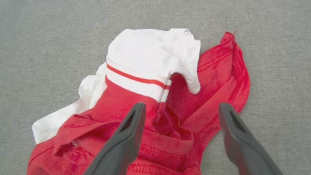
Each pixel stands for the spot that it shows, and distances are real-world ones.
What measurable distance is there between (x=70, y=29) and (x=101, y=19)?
54 millimetres

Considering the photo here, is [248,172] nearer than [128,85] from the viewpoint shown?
Yes

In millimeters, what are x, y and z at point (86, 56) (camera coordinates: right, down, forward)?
(-98, -44, 277)

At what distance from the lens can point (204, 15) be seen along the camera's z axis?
0.823ft

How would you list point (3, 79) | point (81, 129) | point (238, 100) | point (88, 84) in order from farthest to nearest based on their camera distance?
point (3, 79), point (88, 84), point (238, 100), point (81, 129)

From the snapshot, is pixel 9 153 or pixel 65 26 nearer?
pixel 9 153

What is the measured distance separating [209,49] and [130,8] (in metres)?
0.153

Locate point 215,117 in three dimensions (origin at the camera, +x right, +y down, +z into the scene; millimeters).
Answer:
(64, 32, 190)

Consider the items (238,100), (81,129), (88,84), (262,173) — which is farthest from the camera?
(88,84)

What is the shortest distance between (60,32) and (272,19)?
0.317m

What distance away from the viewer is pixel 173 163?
16.0cm

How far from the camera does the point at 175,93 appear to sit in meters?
0.208

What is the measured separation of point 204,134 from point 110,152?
0.133 m

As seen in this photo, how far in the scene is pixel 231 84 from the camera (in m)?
0.193

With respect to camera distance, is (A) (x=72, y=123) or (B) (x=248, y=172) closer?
(B) (x=248, y=172)

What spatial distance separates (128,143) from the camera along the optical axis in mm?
83

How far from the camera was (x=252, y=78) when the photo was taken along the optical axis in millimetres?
198

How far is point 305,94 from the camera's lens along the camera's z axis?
6.93 inches

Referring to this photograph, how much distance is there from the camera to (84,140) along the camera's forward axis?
161 millimetres

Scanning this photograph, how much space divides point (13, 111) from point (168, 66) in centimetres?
24.3

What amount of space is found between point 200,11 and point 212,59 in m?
0.089

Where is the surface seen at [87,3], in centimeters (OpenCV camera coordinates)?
(-11.6, -14.5, 33.6)

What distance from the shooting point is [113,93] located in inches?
7.03
